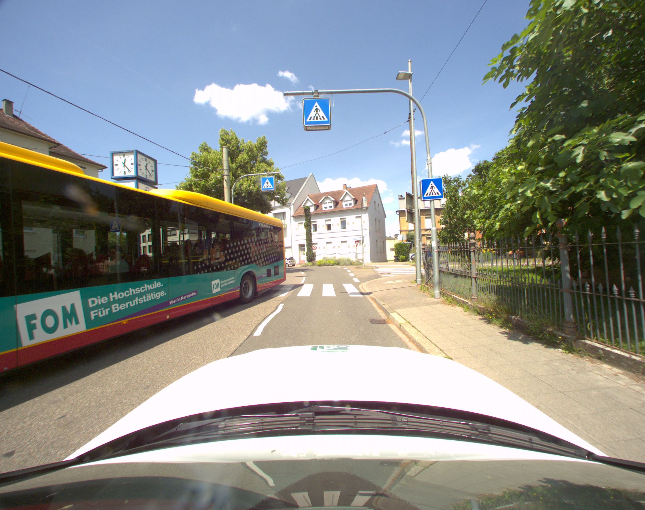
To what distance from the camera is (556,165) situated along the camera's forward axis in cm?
283

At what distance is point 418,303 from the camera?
6.50m

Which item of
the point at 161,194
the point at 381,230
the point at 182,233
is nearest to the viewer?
the point at 161,194

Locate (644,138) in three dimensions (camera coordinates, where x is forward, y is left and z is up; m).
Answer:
(2.30, -3.02, 1.08)

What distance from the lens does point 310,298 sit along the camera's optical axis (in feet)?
27.9

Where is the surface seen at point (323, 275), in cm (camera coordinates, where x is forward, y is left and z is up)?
(1662, 23, -149)

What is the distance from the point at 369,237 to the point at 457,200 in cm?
2769

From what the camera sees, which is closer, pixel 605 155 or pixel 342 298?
pixel 605 155

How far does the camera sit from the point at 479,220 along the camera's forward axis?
5805 mm

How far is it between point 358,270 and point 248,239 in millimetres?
12043

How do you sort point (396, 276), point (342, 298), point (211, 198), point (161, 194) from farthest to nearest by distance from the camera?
point (396, 276)
point (342, 298)
point (211, 198)
point (161, 194)

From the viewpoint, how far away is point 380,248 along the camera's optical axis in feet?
142

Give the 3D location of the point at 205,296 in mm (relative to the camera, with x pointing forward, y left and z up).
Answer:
(5963, 3005, -1042)

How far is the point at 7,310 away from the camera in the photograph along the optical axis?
281 centimetres

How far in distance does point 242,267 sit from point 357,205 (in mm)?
31704

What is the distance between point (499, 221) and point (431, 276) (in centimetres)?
399

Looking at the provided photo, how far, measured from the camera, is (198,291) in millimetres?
5717

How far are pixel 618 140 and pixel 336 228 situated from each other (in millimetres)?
36740

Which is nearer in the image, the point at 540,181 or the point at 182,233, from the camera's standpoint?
the point at 540,181

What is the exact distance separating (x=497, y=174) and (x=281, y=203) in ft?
58.5

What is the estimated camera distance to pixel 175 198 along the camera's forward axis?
17.6 ft

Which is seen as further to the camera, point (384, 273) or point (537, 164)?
point (384, 273)

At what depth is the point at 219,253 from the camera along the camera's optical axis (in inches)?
267
